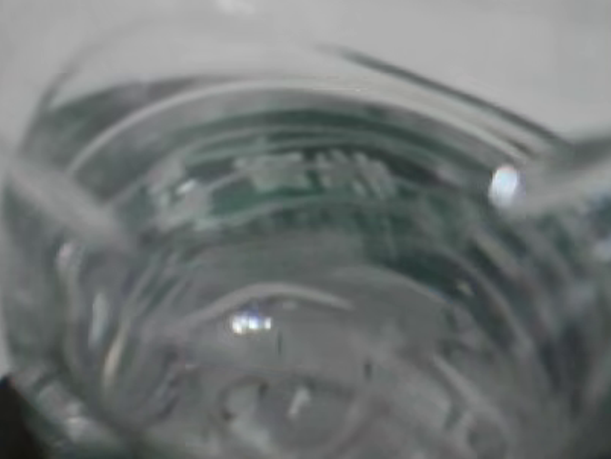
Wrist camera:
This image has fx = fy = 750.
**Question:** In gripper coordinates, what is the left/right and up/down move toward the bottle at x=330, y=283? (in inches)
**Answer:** 0.4 in right, then 1.2 in down

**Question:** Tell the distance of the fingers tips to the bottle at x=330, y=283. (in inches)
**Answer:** Around 2.8 in

